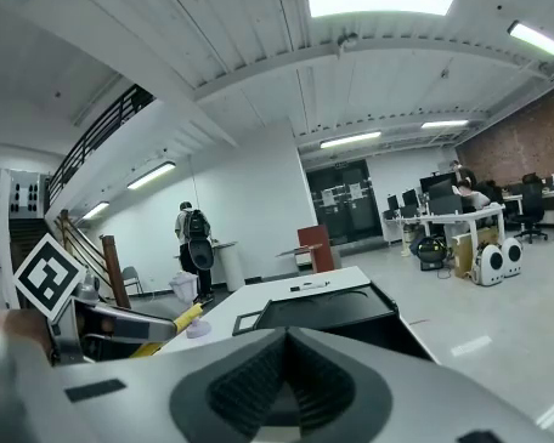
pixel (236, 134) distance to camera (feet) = 10.7
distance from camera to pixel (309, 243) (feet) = 9.3
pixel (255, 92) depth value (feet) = 7.6
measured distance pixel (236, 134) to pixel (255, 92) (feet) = 3.5
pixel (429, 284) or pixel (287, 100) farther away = pixel (287, 100)
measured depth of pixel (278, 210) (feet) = 10.5
